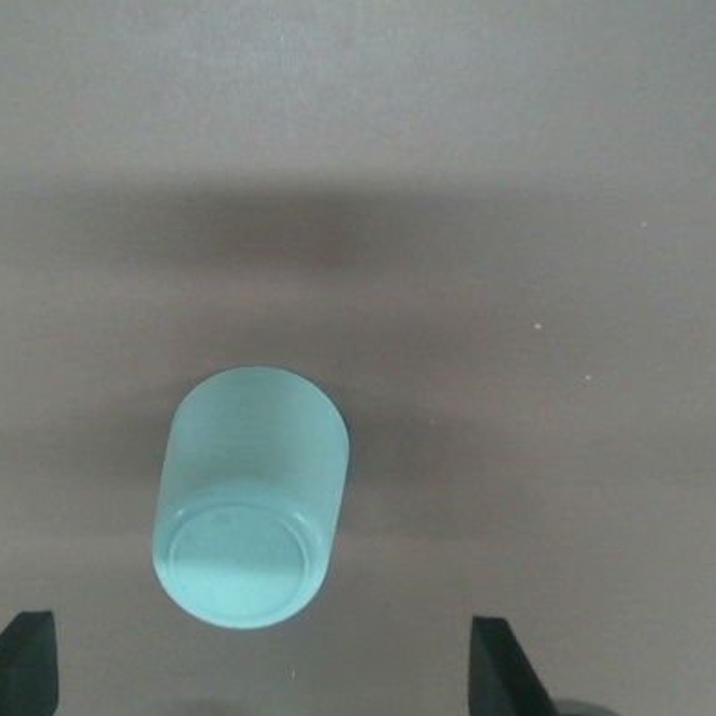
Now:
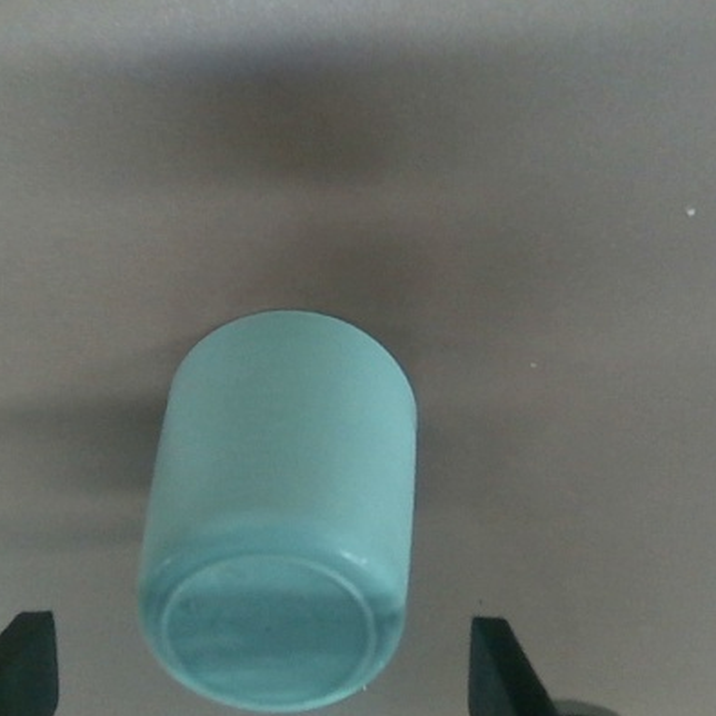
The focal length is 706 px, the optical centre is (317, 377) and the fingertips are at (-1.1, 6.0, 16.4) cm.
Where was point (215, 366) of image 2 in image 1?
[212, 397]
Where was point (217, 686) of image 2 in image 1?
[200, 602]
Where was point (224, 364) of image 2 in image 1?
[218, 396]
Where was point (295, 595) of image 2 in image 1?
[260, 539]
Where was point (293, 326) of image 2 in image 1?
[268, 375]
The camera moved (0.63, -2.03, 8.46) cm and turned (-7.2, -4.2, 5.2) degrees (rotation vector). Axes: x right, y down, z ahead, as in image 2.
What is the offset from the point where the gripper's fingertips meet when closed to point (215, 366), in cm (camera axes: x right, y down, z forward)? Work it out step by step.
Match in image 1: (212, 397)
Lens distortion: small
Corrected for the turn = (212, 397) rotated by (7.2, 4.2, -5.2) degrees = (262, 315)
Disparity in y = 315 - 366 = -51 px
Pixels from centre = 315 - 377 = -62 px
Depth = (focal length * move down - pixels from centre * move ahead) / disparity = (706 * (-2.03) - (-62) * 8.46) / (-51) = (-1433.18 - (-524.52)) / (-51) = -908.66 / (-51) = 17.8 cm
Right of the camera = (x - centre x) * depth / focal length = (215 - 317) * 17.8 / 706 = -2.6 cm
Down from the camera = (y - centre y) * depth / focal length = (366 - 377) * 17.8 / 706 = -0.3 cm
From the fingertips = (right, down, depth) - fingertips = (-2.6, -0.3, 17.8) - (-1.1, 6.0, 16.4) = (-1.5, -6.3, 1.4) cm
Would the fingertips close on that exact spot? no
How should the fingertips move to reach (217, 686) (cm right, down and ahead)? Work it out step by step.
Match in image 1: (200, 602)
Lens distortion: small
Corrected for the turn = (200, 602) rotated by (7.2, 4.2, -5.2) degrees = (272, 513)
Disparity in y = 513 - 686 = -173 px
Pixels from centre = 513 - 377 = 136 px
Depth = (focal length * move down - pixels from centre * move ahead) / disparity = (706 * (-2.03) - 136 * 8.46) / (-173) = (-1433.18 - 1150.56) / (-173) = -2583.74 / (-173) = 14.9 cm
Right of the camera = (x - centre x) * depth / focal length = (217 - 317) * 14.9 / 706 = -2.1 cm
Down from the camera = (y - centre y) * depth / focal length = (686 - 377) * 14.9 / 706 = 6.5 cm
From the fingertips = (right, down, depth) - fingertips = (-2.1, 6.5, 14.9) - (-1.1, 6.0, 16.4) = (-1.0, 0.5, -1.5) cm
Would the fingertips close on that exact spot? yes
